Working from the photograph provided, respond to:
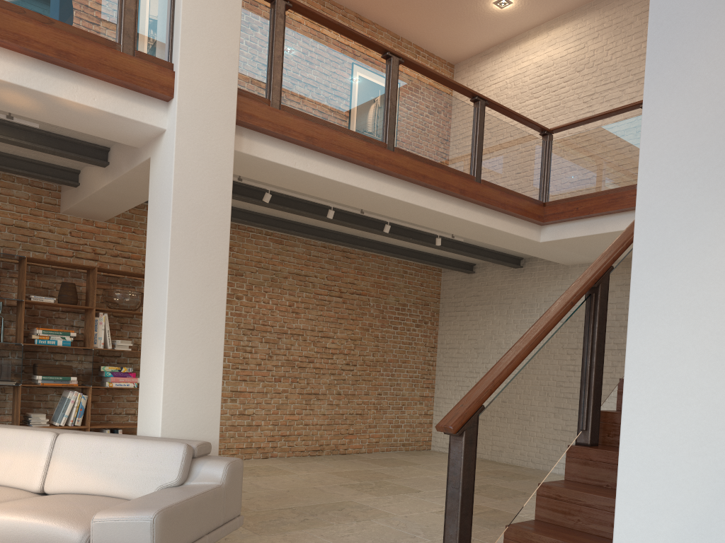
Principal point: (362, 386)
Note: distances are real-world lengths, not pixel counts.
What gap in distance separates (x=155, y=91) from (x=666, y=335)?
12.6 feet

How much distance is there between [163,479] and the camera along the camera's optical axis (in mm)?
3703

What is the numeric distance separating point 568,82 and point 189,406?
7254 mm

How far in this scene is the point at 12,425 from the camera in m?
4.22

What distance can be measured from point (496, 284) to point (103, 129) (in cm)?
633

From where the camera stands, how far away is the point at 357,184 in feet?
17.7

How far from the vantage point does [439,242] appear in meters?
7.03

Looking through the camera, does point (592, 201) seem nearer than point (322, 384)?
Yes

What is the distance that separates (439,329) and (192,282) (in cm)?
642

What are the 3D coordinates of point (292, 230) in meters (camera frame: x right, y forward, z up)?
(-0.85, 7.54, 1.90)

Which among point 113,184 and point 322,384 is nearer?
point 113,184

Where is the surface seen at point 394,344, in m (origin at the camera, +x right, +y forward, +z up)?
(0.49, 9.66, 0.65)

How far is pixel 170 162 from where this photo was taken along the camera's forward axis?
4234mm

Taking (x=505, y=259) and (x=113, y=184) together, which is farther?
(x=505, y=259)

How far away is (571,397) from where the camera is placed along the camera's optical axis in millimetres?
3240

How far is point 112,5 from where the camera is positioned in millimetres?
4020

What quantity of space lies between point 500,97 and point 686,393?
9100 mm

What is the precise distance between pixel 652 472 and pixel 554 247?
620 cm

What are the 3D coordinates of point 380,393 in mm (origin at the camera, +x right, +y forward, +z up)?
(279, 9542, -109)

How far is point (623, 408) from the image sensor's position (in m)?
1.70

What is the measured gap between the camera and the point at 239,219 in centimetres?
708

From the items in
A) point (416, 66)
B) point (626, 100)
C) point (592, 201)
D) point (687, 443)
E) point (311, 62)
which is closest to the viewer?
point (687, 443)

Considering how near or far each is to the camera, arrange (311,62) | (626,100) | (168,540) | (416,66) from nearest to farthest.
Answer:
(168,540) → (311,62) → (416,66) → (626,100)
